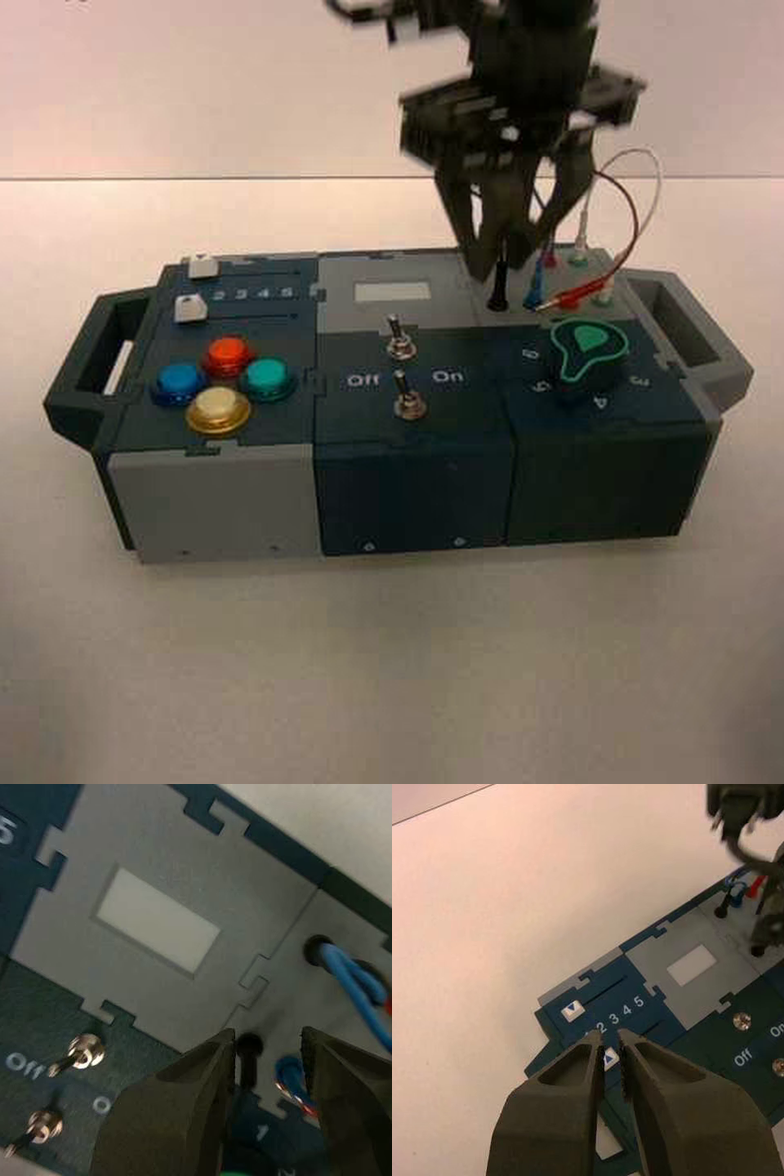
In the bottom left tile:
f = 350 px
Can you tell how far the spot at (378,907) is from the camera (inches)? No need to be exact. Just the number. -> 5
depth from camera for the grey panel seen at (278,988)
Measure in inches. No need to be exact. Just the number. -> 6
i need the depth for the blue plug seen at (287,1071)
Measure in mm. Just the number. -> 163
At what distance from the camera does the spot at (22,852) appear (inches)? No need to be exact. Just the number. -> 6
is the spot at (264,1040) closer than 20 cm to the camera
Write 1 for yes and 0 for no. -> 1
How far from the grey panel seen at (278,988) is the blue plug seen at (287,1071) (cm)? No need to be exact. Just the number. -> 4
